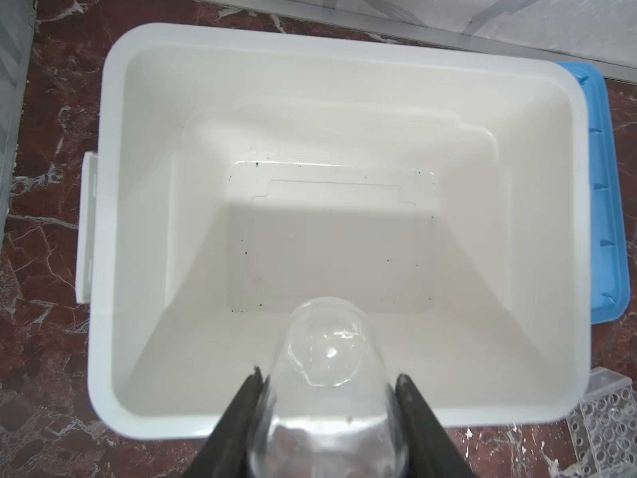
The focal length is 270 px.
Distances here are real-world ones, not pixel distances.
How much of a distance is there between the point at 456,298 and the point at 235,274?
0.884 feet

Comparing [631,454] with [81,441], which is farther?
[631,454]

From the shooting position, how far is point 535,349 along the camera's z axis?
20.6cm

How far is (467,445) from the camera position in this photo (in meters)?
0.350

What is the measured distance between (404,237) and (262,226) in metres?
0.184

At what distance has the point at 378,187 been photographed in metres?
0.349

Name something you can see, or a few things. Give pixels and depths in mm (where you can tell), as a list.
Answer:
- white tub [115, 207]: 169 mm
- clear beaker [326, 351]

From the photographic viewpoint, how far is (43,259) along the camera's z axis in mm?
329

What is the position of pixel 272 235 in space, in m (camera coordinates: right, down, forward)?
(-0.056, -0.004, 0.340)

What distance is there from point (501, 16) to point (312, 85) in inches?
13.30

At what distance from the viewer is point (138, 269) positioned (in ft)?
0.619

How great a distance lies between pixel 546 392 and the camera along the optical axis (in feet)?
0.602

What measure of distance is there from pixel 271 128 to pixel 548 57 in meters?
0.433

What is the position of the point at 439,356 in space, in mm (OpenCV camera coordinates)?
(108, 98, 234)

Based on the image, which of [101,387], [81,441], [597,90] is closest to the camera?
[101,387]

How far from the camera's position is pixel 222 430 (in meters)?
0.070

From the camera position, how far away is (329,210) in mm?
344

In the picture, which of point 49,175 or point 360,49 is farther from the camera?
point 49,175
